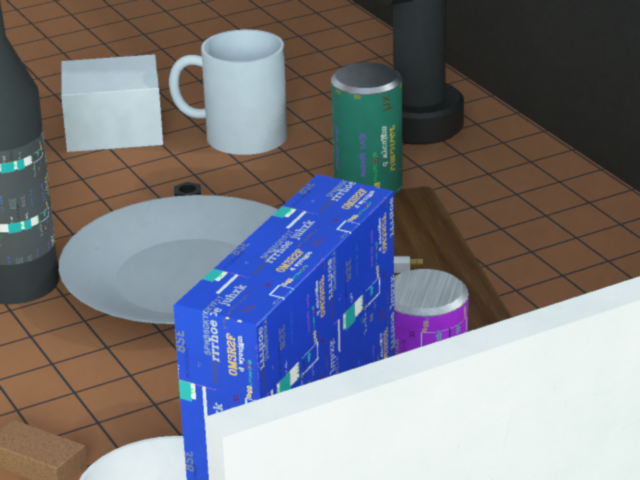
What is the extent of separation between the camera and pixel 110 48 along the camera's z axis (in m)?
2.168

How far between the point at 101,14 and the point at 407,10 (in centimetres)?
50.6

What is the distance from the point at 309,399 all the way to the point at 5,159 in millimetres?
735

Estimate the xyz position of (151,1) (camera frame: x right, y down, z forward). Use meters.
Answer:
(-0.201, -0.284, 2.285)

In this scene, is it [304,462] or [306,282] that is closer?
[304,462]

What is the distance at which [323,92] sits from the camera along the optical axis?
2.051m

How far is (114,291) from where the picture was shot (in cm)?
169.0

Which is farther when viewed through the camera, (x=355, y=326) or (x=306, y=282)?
(x=355, y=326)

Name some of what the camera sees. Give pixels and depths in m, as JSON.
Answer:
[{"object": "plate", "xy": [155, 252], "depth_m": 1.752}, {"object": "mug", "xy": [239, 91], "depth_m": 1.894}]

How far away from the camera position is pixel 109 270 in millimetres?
1721

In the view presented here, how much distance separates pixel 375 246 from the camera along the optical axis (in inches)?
49.68

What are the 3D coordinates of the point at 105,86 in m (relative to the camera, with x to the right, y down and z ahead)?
(-0.215, -0.154, 1.927)

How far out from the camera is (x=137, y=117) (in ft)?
6.341

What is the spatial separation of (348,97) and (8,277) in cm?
35.5

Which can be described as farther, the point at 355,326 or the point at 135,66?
the point at 135,66

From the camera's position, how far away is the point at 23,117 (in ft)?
5.286

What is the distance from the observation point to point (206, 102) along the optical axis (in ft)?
6.326

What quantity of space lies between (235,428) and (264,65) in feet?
3.266
